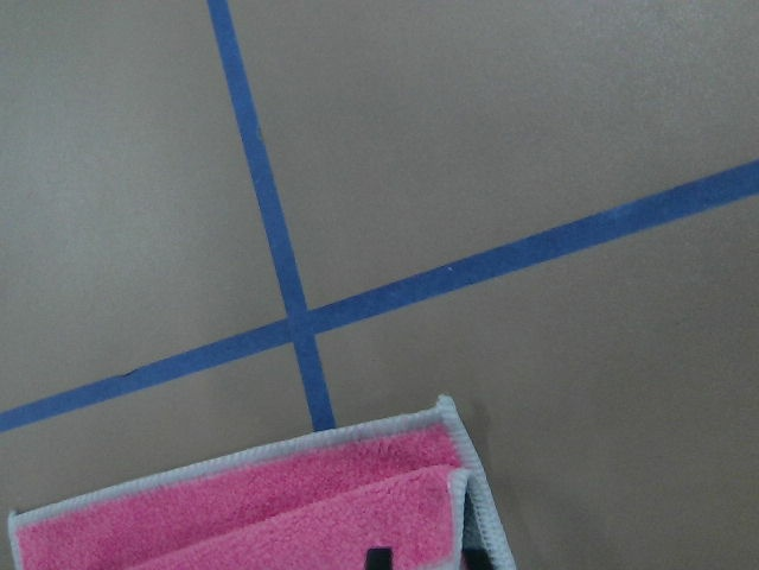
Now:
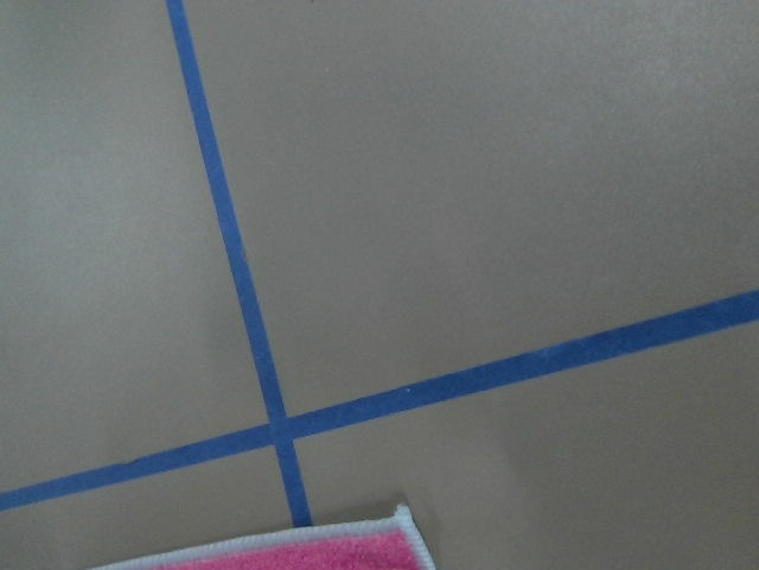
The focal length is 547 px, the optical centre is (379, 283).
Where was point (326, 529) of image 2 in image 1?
[354, 429]
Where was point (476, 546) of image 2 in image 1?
[530, 442]
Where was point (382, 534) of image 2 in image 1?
[421, 430]
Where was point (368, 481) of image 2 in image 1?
[402, 375]
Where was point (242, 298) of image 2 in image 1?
[257, 179]
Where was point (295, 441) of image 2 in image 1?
[318, 335]
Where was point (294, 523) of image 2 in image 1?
[315, 426]
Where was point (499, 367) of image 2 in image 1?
[560, 234]
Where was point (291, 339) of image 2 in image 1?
[313, 220]
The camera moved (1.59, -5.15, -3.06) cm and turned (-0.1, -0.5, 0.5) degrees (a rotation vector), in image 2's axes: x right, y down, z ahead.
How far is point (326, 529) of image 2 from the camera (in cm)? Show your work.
Match in image 1: (354, 429)
Lens distortion: small
Without the rotation = (354, 429) rotated by (0.1, 0.5, -0.5) degrees = (360, 428)
Parallax in y = 428 − 529 = -101 px
Pixels from centre = 428 − 283 = 145 px
Depth = (focal length × move down − pixels from centre × move ahead) / parallax = (547 × (-5.15) − 145 × (-3.06)) / (-101) = (-2817.05 − (-443.7)) / (-101) = -2373.35 / (-101) = 23.5 cm
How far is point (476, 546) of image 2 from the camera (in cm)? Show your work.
Match in image 1: (530, 442)
Lens distortion: small
Without the rotation = (530, 442) rotated by (0.1, 0.5, -0.5) degrees = (536, 440)
Parallax in y = 440 − 546 = -106 px
Pixels from centre = 440 − 283 = 157 px
Depth = (focal length × move down − pixels from centre × move ahead) / parallax = (547 × (-5.15) − 157 × (-3.06)) / (-106) = (-2817.05 − (-480.42)) / (-106) = -2336.63 / (-106) = 22.0 cm
